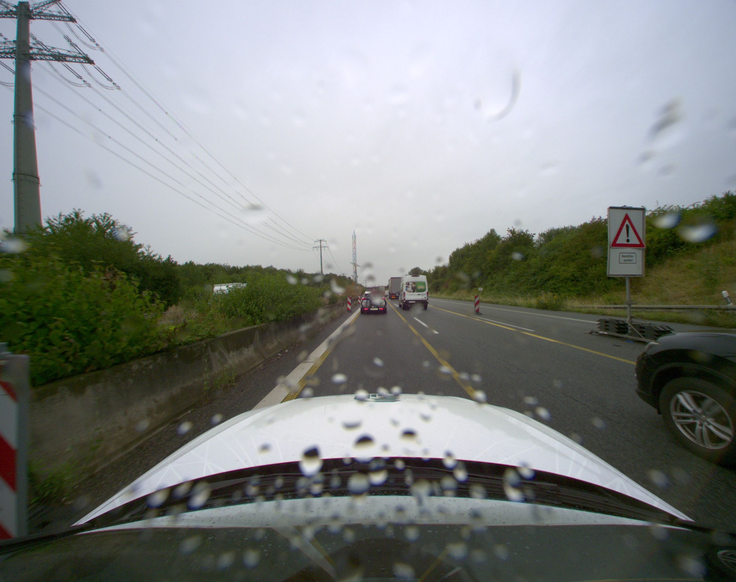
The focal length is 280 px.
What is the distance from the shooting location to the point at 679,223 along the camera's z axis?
62.4 feet

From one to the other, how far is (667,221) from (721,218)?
13.2 feet

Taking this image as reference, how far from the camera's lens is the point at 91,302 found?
2.99 meters

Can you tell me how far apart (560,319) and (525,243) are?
103ft

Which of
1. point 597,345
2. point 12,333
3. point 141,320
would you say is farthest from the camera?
point 597,345

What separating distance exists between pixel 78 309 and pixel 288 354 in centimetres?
446

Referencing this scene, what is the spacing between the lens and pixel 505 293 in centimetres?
3133

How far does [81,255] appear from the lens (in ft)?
87.1

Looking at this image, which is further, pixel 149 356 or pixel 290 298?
pixel 290 298

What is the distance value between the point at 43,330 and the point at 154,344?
107cm

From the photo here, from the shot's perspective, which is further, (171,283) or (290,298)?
(171,283)

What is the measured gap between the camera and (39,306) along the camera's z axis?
2.54m

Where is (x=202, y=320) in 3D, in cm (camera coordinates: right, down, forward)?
(-272, 49, 439)

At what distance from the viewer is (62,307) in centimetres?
257

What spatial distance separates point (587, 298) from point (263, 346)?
81.2ft

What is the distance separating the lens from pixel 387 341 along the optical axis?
8.31 metres

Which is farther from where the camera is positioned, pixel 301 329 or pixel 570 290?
pixel 570 290

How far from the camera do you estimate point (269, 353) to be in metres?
6.36

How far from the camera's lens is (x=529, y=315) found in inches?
604

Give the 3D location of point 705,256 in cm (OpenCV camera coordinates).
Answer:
(2102, -204, 1742)

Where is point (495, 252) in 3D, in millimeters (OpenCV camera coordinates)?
(20133, -6034, 45289)

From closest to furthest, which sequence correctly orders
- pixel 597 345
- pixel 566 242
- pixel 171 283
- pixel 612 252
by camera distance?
pixel 597 345 → pixel 612 252 → pixel 566 242 → pixel 171 283

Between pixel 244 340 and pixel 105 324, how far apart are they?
2.72 meters
